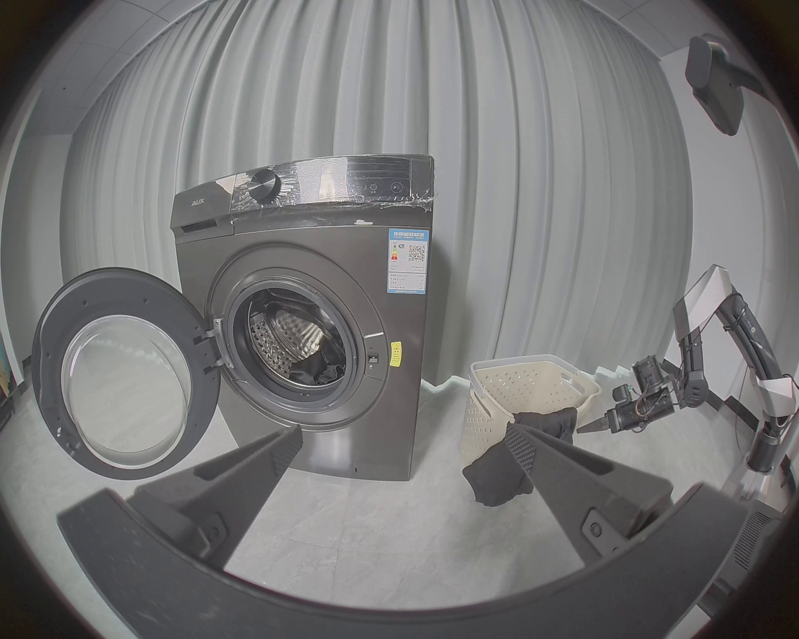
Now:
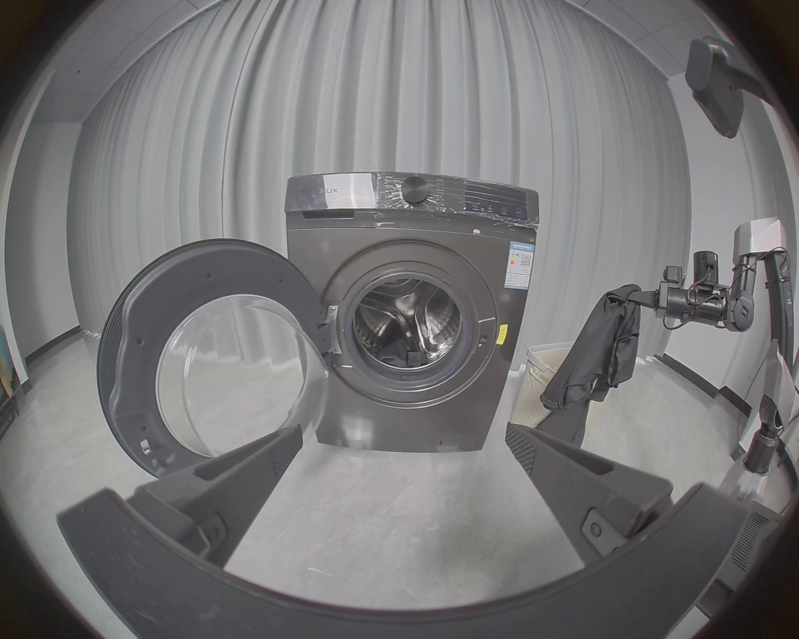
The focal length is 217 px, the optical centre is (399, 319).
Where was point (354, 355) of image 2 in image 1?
[247, 370]
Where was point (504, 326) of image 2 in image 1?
[397, 344]
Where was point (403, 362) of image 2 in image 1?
[310, 379]
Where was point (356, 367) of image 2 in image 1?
[250, 383]
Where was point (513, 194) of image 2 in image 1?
[389, 164]
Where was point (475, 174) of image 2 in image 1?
hidden
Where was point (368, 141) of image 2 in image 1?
[302, 138]
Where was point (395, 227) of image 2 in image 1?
[252, 231]
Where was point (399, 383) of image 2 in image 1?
[292, 403]
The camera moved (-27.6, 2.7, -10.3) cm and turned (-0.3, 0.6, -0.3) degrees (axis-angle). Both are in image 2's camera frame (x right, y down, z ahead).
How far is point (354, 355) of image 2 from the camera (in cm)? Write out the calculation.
In image 1: (247, 370)
Lens distortion: too large to triangulate
Depth by eye: about 56.9 cm
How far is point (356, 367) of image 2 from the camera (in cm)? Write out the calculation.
In image 1: (250, 383)
Lens distortion: too large to triangulate
Depth by eye: about 58.0 cm
